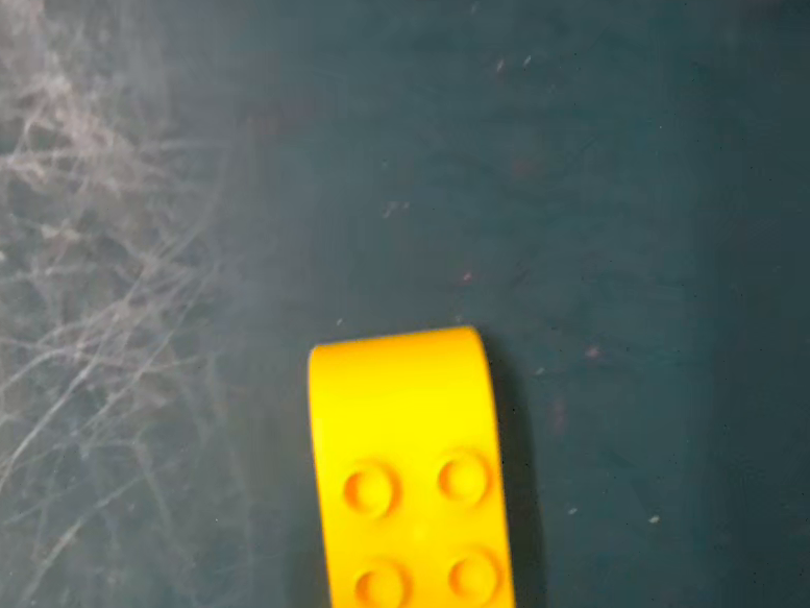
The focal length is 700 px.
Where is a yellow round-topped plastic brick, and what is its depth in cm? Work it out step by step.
Location: (406, 433)
Edge pixels: (321, 518), (504, 496)
Size in the image = sqrt((504 - 321)^2 + (518 - 496)^2) = 184 px
True size: about 3.3 cm
Distance = focal length * true size / size in the image = 700 * 3.3 / 184 = 12.6 cm
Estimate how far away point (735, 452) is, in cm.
14.5
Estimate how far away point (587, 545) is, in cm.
14.6
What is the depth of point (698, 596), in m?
0.147
